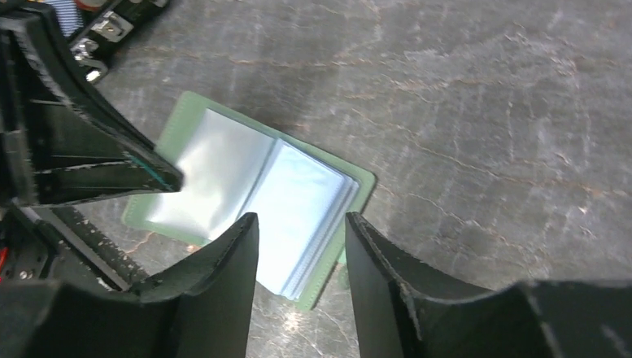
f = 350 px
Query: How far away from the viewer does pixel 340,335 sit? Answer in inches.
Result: 9.0
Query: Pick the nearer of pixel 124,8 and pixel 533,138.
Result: pixel 533,138
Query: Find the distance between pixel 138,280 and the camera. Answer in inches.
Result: 12.3
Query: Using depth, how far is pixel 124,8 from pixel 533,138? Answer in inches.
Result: 13.7
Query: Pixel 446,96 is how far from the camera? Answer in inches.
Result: 8.9
